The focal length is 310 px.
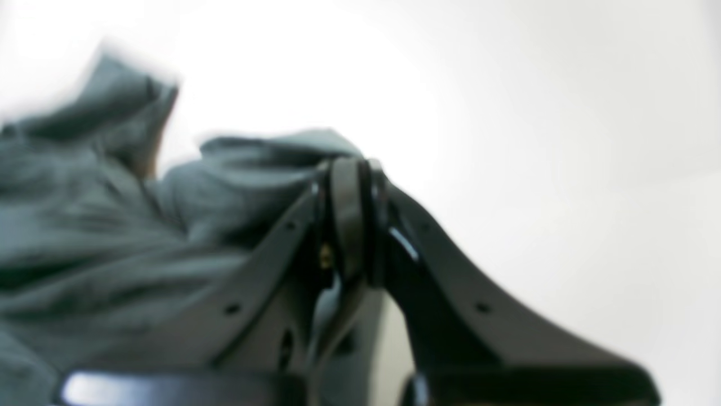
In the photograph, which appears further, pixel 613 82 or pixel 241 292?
pixel 613 82

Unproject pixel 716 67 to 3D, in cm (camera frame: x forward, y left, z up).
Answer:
(17.5, -20.8, 7.9)

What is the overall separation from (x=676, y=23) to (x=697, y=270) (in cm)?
15.2

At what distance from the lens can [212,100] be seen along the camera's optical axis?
0.776 ft

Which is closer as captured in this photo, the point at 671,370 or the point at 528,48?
the point at 671,370

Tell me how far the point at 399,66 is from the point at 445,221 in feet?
0.38

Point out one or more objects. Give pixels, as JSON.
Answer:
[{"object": "t-shirt", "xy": [85, 237]}]

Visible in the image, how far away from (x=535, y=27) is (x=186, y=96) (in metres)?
0.26

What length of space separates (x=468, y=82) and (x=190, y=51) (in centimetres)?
22.4

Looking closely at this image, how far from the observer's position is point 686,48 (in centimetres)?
18.2

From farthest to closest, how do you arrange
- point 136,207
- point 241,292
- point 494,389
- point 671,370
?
point 136,207 → point 671,370 → point 241,292 → point 494,389

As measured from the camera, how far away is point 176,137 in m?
0.22

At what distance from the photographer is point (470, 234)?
174 mm

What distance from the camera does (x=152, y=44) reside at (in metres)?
0.27

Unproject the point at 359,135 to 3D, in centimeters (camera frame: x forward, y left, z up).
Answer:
(20.5, 0.1, 4.5)

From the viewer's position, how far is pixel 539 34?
20.2 centimetres

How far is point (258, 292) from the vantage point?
0.06 metres

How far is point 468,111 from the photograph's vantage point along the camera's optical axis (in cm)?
19.5
